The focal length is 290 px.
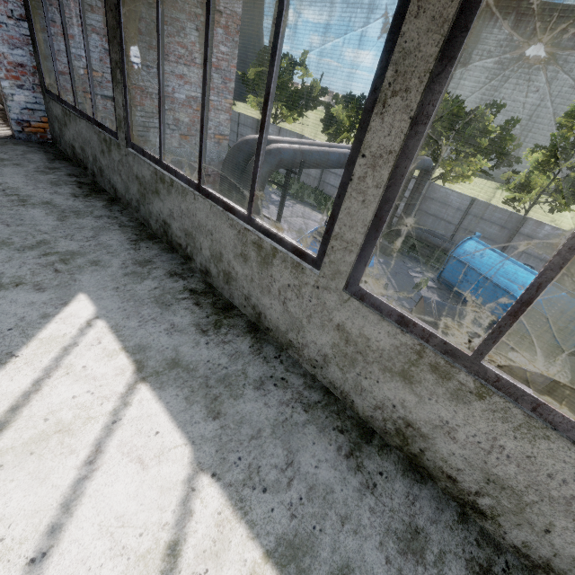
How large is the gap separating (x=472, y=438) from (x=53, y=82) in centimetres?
763

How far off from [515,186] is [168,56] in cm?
2469

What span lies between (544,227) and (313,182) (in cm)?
1640

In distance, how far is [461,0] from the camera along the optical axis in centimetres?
110

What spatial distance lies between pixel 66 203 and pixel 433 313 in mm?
7163

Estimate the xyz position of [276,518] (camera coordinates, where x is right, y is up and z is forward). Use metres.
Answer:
(-0.06, -1.17, 1.45)

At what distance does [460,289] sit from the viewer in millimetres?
13422

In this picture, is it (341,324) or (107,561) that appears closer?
(107,561)

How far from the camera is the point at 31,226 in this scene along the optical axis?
3.05 meters

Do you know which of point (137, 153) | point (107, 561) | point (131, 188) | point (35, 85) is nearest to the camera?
point (107, 561)

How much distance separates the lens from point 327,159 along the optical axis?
8172mm

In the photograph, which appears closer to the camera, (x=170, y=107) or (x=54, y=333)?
(x=54, y=333)

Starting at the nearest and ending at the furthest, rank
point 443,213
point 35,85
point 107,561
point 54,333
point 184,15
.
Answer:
point 107,561
point 54,333
point 35,85
point 184,15
point 443,213

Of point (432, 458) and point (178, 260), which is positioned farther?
point (178, 260)

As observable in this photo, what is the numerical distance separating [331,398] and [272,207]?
59.5 ft

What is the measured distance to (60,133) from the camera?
16.3ft

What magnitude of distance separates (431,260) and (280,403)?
685 inches

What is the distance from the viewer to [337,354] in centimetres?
203

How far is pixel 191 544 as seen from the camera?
1306mm

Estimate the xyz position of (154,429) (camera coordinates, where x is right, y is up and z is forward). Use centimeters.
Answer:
(-77, -83, 167)

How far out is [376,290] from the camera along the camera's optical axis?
7.10m

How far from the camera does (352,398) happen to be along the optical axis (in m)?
2.05

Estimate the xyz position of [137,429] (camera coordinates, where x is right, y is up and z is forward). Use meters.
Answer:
(-0.86, -0.82, 1.65)
